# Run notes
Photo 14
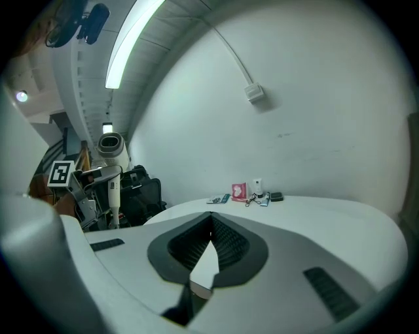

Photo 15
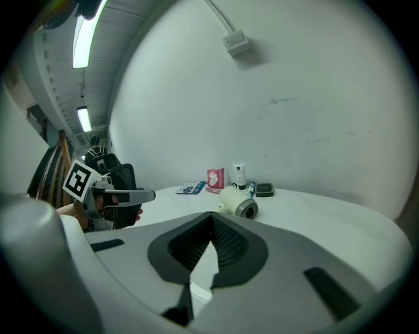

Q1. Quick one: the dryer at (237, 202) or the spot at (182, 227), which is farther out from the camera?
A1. The dryer at (237, 202).

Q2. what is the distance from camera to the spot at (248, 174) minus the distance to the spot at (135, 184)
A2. Around -18.9 inches.

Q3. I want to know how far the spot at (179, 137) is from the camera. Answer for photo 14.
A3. Around 35.6 inches.

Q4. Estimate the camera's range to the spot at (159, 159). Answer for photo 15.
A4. Around 29.7 inches.

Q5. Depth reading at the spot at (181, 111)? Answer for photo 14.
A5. Around 32.4 inches.

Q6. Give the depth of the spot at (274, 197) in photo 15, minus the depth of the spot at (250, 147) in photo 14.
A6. -9.4 inches.

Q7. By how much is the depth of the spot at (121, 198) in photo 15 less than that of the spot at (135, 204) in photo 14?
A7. 27.5 inches.

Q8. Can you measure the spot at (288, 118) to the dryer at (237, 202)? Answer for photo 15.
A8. Around 12.2 inches.

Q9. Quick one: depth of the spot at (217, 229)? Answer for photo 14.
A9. Around 3.5 inches.

